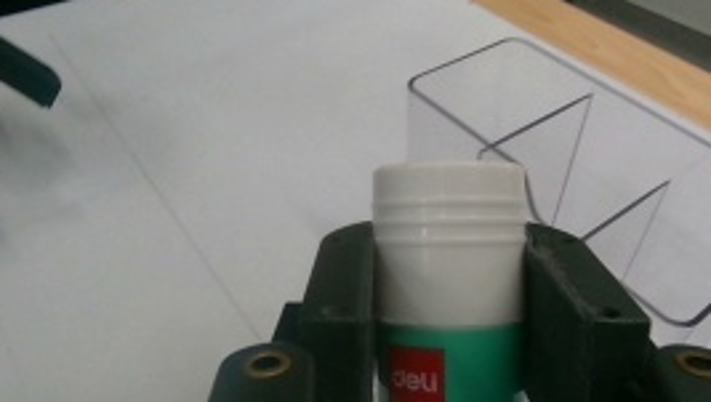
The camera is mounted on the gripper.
The distance of the glue stick at x=448, y=320 from the surface at x=555, y=102 is about 17.5 centimetres.
Measured from the camera, the glue stick at x=448, y=320 is 8.7 centimetres away.
The camera sees the surface at x=246, y=299 at a depth of 27.9 centimetres.
